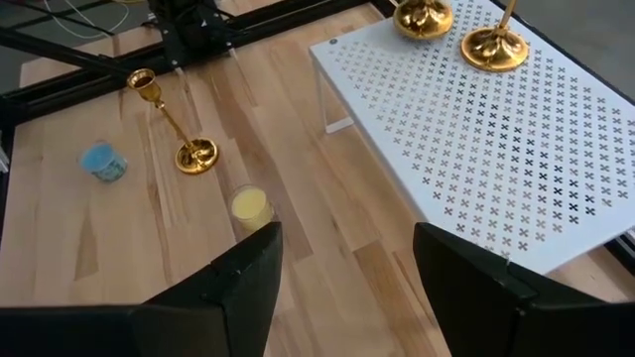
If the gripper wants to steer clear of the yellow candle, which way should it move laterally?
right
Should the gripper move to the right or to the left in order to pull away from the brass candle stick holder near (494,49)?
left
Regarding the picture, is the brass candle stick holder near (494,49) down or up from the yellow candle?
up
